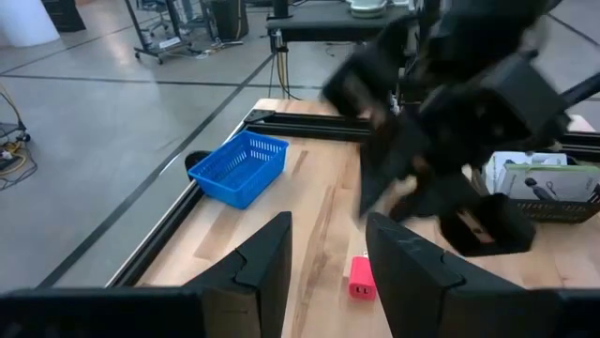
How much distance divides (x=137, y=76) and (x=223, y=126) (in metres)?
1.796

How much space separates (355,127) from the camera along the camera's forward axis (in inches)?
26.15

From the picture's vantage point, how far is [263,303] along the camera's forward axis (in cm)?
6.1

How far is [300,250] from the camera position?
437mm

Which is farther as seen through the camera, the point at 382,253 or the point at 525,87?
the point at 525,87

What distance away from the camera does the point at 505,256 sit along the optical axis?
0.403m

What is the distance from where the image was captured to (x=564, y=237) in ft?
1.374

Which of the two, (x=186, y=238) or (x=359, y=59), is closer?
(x=359, y=59)

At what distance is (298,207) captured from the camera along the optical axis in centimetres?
50.6

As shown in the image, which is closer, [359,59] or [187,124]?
[359,59]

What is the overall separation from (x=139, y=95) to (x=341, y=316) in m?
3.367

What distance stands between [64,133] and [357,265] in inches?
121.55

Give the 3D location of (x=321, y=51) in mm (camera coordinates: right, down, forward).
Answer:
(221, -1435, 3605)

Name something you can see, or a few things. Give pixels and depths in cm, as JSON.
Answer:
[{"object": "pink cube", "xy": [361, 276], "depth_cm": 35.9}]

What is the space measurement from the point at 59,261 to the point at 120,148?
1.037 metres

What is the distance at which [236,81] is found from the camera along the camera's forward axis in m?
3.195

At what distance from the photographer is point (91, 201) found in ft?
6.210

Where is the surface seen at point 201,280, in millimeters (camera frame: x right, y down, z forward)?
(-20, 22, 61)
